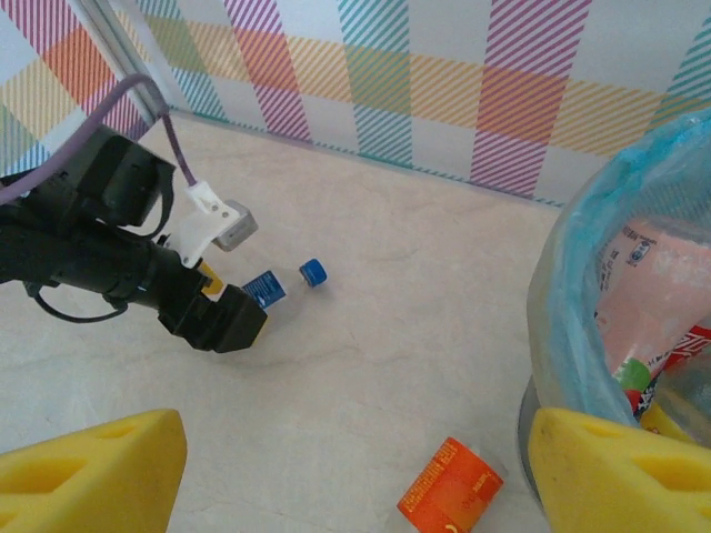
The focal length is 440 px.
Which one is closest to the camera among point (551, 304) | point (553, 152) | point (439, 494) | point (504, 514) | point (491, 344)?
point (551, 304)

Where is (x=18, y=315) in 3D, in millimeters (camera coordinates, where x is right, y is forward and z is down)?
(-452, 588, 65)

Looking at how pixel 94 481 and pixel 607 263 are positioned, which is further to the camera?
pixel 607 263

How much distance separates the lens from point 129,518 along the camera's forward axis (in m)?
0.072

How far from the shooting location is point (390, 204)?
601mm

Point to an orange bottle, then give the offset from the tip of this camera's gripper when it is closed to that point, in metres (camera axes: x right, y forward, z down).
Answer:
(450, 489), offset (0.080, 0.260, 0.145)

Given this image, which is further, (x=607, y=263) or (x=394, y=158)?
(x=394, y=158)

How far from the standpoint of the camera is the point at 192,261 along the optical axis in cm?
39.6

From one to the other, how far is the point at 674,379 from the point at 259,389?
1.252ft

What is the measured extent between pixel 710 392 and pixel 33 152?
872mm

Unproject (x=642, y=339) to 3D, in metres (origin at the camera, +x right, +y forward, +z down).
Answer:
(0.177, 0.262, 0.043)

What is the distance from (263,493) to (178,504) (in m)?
0.088

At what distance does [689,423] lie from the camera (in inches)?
11.63

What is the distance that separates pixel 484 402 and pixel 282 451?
213 millimetres

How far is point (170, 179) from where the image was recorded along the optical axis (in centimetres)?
35.3

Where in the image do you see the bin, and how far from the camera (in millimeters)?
(578, 279), 192 millimeters

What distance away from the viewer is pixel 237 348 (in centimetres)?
41.4

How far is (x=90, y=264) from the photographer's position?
32.6cm

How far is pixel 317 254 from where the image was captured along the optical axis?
573 mm
